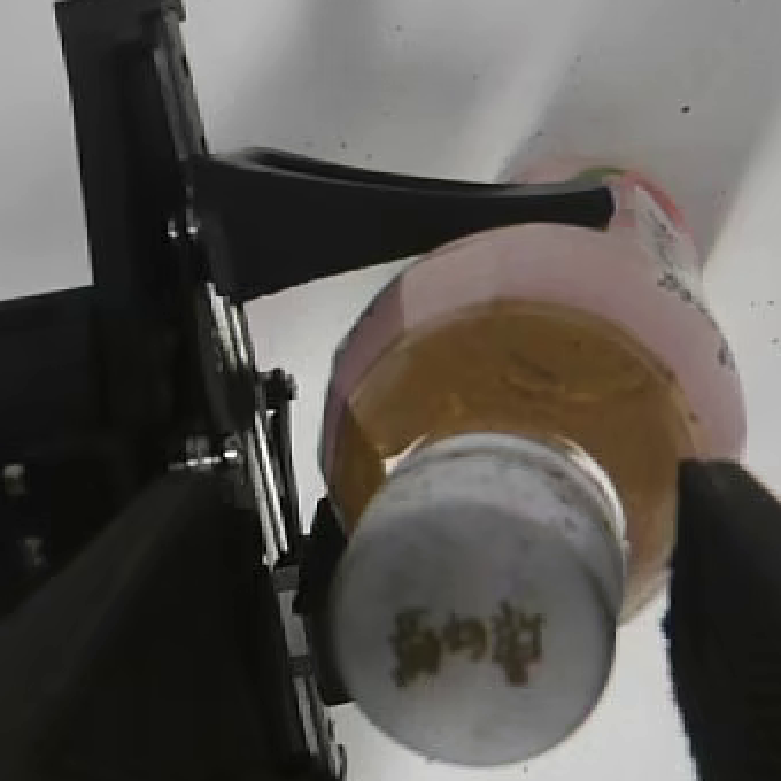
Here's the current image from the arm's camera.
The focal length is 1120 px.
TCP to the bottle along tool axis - 0.019 meters
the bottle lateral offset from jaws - right by 0.009 meters
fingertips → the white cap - 0.020 meters
